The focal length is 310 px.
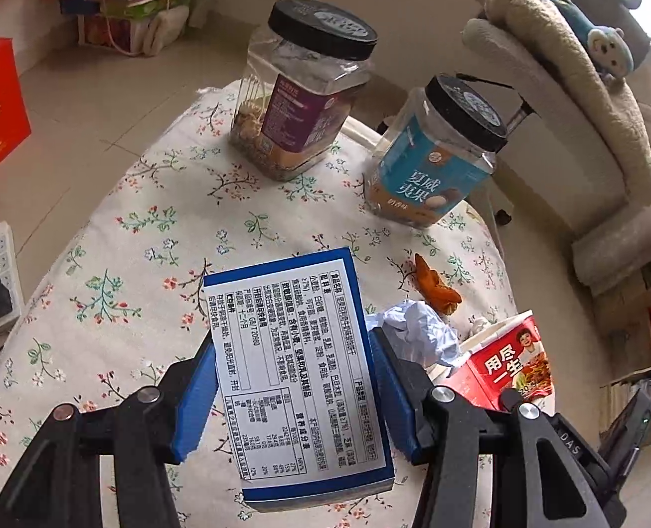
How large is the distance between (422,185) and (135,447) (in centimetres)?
30.4

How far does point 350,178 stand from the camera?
0.350 meters

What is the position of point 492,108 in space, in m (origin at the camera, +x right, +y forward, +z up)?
(0.184, 0.265, 0.164)

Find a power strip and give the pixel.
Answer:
[0, 273]

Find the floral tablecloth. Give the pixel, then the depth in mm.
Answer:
(142, 248), 216 mm

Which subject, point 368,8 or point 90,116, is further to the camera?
point 368,8

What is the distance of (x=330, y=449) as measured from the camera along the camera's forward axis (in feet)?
0.295

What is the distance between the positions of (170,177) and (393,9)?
100.7 centimetres

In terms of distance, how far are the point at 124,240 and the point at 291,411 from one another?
0.665 feet

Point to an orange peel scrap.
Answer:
[438,286]

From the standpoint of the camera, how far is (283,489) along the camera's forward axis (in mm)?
83

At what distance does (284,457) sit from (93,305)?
0.186 m

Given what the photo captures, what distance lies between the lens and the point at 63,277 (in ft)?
0.574

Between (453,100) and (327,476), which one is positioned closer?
(327,476)

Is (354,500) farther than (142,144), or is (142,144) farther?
(142,144)

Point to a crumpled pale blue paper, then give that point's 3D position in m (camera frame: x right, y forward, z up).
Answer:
(417,333), at (0.063, 0.198, -0.046)

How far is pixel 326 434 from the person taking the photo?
0.302ft

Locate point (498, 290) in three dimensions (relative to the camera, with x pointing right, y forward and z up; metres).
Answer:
(0.245, 0.383, -0.037)

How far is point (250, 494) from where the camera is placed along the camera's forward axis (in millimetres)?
82

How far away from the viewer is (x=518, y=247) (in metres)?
0.991

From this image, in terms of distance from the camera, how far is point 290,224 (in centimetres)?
28.3
